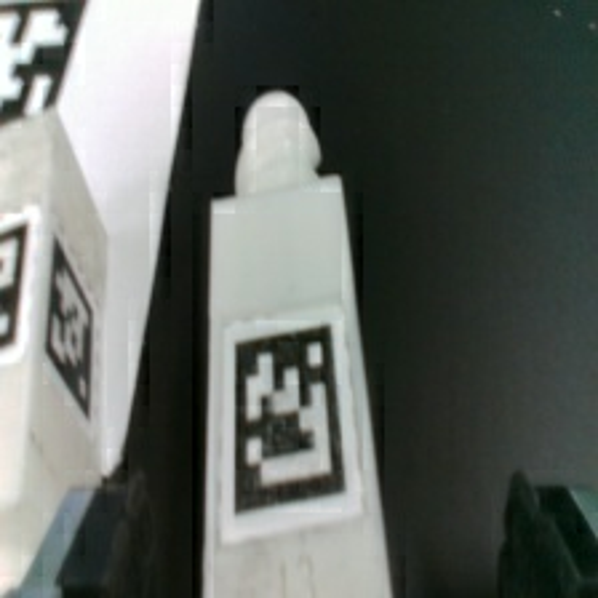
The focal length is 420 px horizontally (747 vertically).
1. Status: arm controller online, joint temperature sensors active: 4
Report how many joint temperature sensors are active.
4 sensors
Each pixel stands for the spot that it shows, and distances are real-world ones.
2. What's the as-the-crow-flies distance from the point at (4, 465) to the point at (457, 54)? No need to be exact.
15cm
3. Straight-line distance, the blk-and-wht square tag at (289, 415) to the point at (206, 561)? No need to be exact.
2cm
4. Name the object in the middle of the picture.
A white block with a rounded knob on its end and a black-and-white tag
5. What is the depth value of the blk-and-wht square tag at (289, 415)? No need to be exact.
8cm
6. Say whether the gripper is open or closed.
The gripper is open.
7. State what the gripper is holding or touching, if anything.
The gripper does not appear to be holding or touching anything.
